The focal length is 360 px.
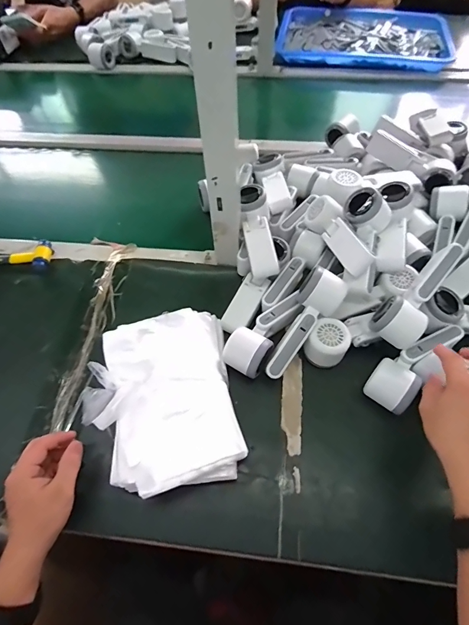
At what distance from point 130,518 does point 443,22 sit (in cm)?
143.0

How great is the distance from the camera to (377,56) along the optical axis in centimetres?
96.5

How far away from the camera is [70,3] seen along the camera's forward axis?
114.9cm

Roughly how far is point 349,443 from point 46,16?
4.600ft

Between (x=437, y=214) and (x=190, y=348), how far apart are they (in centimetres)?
46.3

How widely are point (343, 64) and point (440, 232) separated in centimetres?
66.7

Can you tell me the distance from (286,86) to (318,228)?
0.678m

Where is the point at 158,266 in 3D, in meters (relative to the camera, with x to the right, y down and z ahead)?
(-0.128, -0.077, 0.614)

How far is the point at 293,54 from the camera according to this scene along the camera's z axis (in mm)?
1002

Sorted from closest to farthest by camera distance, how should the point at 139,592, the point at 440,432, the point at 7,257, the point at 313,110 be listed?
the point at 440,432
the point at 139,592
the point at 7,257
the point at 313,110

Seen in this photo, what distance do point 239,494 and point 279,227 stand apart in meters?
0.423

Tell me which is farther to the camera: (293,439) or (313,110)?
(313,110)

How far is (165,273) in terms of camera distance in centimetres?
60.0

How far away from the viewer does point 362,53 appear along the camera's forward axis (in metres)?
0.981

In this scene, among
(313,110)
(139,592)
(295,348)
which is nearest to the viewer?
(295,348)

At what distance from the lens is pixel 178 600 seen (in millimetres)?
561

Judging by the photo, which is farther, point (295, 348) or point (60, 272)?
point (60, 272)

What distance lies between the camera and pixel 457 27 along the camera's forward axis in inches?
50.85

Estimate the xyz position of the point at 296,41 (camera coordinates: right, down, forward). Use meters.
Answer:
(0.177, -0.776, 1.045)

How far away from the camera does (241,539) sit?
0.413 m

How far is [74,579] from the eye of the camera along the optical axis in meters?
0.597

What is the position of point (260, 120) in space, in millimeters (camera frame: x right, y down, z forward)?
(77, -576, 1096)

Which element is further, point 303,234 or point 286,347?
point 303,234
